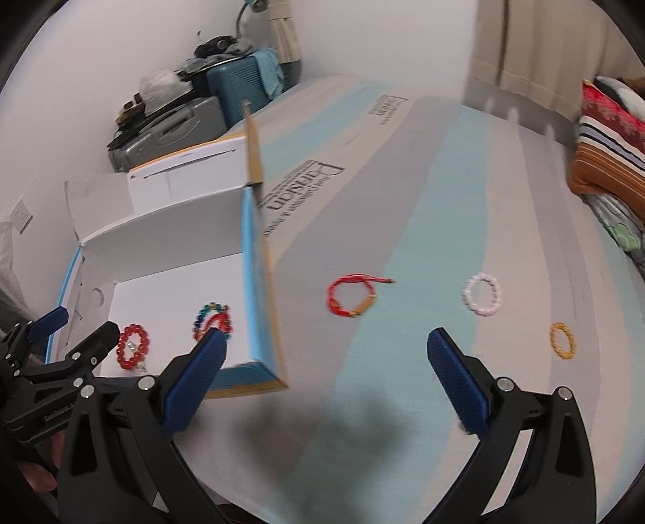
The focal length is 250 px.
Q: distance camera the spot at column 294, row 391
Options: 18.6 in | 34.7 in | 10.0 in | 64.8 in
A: 10.0 in
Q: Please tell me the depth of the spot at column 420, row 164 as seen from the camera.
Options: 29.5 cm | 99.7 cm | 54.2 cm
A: 54.2 cm
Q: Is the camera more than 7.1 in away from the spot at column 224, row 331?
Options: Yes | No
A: Yes
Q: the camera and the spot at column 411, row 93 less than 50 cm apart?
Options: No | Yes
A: No
